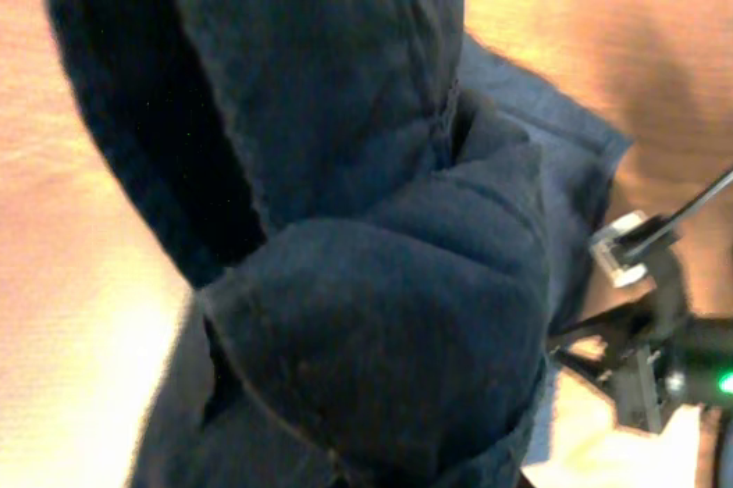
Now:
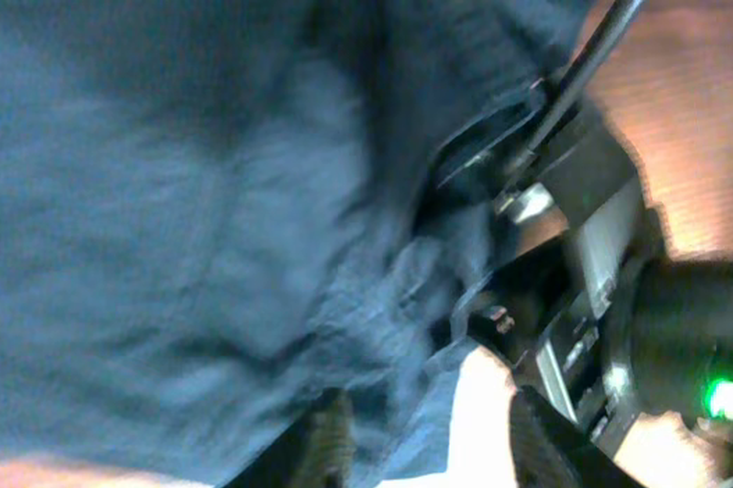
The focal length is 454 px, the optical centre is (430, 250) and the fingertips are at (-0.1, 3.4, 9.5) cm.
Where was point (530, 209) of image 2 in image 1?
[630, 279]
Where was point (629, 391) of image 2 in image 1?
[681, 388]
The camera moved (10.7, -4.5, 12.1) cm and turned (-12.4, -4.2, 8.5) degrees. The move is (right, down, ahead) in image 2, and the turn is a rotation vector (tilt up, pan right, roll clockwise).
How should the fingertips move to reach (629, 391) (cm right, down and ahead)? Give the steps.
Match in image 1: (681, 388)
Lens distortion: small
With the camera's turn undone = (681, 388) rotated by (12.4, 4.2, -8.5) degrees = (728, 249)
Disparity in y = 249 − 391 = -142 px
Pixels from centre = 249 − 250 = -1 px
Depth = (focal length × move down − pixels from centre × move ahead) ÷ disparity = (454 × (-4.5) − (-1) × 12.1) ÷ (-142) = (-2043 − (-12.1)) ÷ (-142) = -2030.9 ÷ (-142) = 14.3 cm
Right of the camera = (x − centre x) × depth ÷ focal length = (629 − 430) × 14.3 ÷ 454 = 6.3 cm
Down from the camera = (y − centre y) × depth ÷ focal length = (391 − 250) × 14.3 ÷ 454 = 4.4 cm
Offset = (right, down, depth) − fingertips = (6.3, 4.4, 14.3) − (-0.1, 3.4, 9.5) = (6.4, 1.0, 4.8) cm
Between the fingers? no
